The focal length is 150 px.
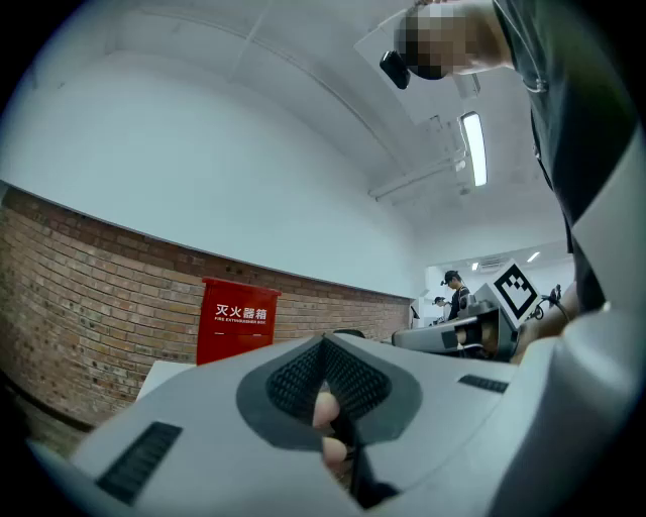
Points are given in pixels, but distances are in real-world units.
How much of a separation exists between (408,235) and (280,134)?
9.639 feet

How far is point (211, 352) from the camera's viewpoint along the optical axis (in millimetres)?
473

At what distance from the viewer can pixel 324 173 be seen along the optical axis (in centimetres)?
149.7

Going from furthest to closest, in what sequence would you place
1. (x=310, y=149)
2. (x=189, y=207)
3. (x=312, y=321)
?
(x=310, y=149) → (x=312, y=321) → (x=189, y=207)

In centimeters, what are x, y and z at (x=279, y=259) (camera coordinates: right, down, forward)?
(-30.2, 0.2, 101.8)

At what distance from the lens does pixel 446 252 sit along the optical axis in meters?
2.723

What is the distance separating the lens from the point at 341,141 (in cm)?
168.6

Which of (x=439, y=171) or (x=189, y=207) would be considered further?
(x=439, y=171)

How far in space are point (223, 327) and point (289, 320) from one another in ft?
2.103

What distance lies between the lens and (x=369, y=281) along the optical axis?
172.3cm

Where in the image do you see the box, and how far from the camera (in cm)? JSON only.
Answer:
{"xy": [237, 317], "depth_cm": 57.6}

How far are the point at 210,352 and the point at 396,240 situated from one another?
106.49 inches

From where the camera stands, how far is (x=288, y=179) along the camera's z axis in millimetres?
1169

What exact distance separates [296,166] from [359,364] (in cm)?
150.2

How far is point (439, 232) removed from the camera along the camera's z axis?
2.908m

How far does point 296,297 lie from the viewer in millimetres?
1201

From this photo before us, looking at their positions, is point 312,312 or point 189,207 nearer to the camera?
point 189,207

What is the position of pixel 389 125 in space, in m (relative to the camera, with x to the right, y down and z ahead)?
(0.866, -1.753, 1.532)
